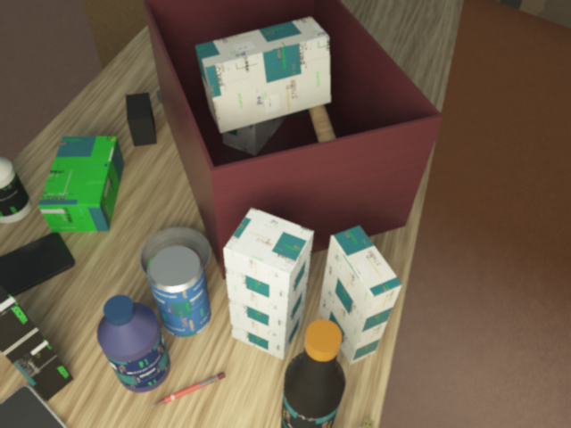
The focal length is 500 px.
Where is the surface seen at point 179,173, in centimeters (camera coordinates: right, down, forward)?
(-18.0, -6.9, 85.4)

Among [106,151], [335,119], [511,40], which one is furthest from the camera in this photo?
[511,40]

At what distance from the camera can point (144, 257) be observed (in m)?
0.716

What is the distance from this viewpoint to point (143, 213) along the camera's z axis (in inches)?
31.26

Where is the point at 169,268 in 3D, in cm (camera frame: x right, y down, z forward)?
(-13.6, 6.4, 58.4)

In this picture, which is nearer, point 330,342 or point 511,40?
point 330,342

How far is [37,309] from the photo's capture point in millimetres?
679

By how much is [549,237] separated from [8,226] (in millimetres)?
1657

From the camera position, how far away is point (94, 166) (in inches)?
30.26

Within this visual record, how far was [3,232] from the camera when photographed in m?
0.761

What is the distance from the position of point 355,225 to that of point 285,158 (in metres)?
0.207

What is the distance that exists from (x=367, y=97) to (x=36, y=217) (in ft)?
1.814

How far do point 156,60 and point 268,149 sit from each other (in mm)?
240

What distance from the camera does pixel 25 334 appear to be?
50.9cm

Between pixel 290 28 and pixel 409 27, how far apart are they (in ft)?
2.015

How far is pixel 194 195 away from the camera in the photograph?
0.797m

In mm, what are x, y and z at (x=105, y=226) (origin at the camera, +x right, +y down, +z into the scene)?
(-272, 18, 758)

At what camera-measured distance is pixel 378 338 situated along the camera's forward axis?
61.8 cm

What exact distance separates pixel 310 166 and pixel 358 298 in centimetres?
16.8

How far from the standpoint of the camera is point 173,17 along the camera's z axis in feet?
2.695

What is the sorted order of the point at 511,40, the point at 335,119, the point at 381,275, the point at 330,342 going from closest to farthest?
the point at 330,342 < the point at 381,275 < the point at 335,119 < the point at 511,40

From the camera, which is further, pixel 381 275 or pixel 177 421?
pixel 177 421

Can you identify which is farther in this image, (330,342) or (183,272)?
(183,272)
